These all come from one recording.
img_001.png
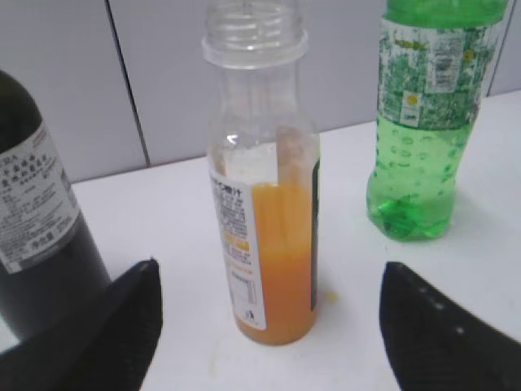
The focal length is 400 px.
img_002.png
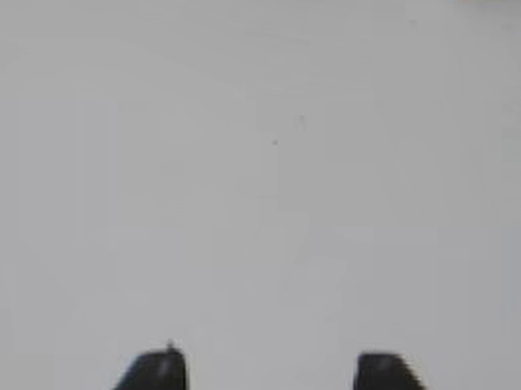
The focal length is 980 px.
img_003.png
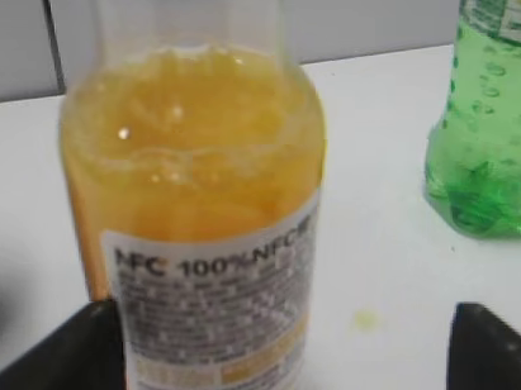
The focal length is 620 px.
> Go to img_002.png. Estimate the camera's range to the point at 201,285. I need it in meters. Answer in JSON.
{"answer_m": 0.384}
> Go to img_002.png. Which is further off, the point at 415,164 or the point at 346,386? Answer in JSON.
{"answer": "point at 415,164"}
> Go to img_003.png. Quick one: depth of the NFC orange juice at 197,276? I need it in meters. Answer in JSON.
{"answer_m": 0.110}
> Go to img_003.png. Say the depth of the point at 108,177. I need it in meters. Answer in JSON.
{"answer_m": 0.105}
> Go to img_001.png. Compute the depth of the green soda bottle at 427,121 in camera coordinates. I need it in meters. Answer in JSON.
{"answer_m": 0.234}
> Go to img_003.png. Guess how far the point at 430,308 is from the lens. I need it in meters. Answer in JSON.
{"answer_m": 0.245}
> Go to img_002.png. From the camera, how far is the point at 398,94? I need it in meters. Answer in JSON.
{"answer_m": 0.440}
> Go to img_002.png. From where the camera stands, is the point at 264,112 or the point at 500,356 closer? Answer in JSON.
{"answer": "point at 500,356"}
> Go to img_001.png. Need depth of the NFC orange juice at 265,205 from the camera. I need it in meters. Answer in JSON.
{"answer_m": 0.172}
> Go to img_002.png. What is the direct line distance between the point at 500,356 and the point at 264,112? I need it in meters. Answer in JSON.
{"answer_m": 0.148}
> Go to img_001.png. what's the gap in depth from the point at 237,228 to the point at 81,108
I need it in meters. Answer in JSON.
{"answer_m": 0.165}
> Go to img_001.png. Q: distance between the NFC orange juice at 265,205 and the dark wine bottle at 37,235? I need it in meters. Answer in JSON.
{"answer_m": 0.107}
